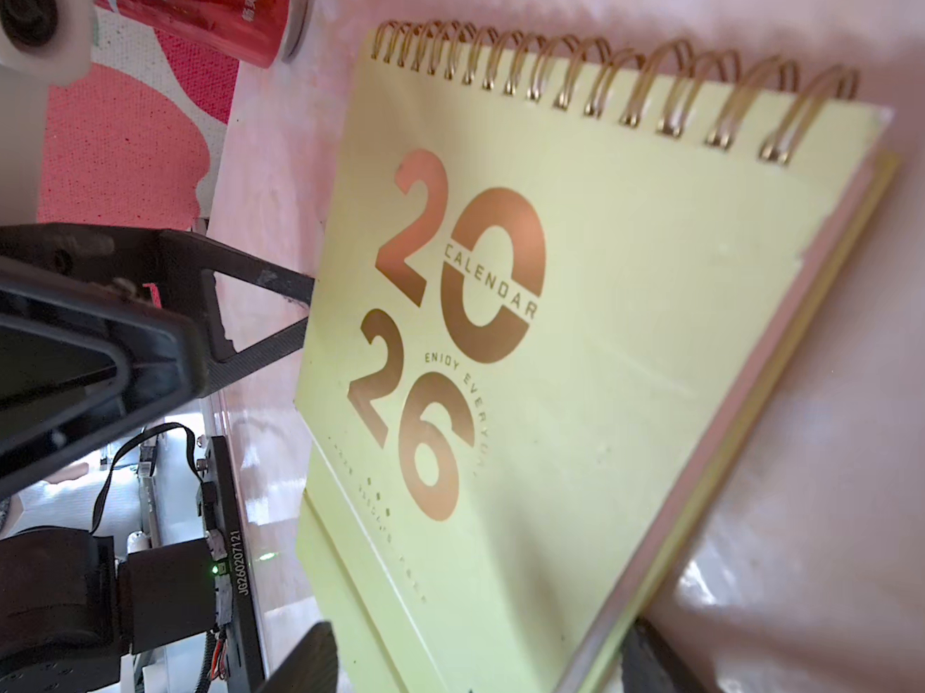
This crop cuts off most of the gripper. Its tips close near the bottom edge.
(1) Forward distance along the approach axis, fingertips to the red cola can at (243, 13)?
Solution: The fingertips would come level with the red cola can at (243, 13) after a forward move of 19.7 centimeters.
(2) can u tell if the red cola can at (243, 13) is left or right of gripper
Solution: Compared with the jaws, the red cola can at (243, 13) is off to the left.
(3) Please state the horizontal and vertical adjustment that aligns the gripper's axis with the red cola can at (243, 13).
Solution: In gripper coordinates, pointing the fingers straight at the red cola can at (243, 13) calls for a shift of 10.7 centimeters left and 13.2 centimeters up.
